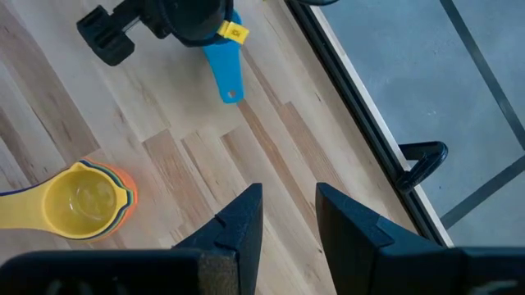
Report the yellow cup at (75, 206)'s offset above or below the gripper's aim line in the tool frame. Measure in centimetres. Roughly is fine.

Down 11 centimeters

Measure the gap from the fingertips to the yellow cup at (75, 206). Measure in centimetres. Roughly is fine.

Approximately 30 centimeters

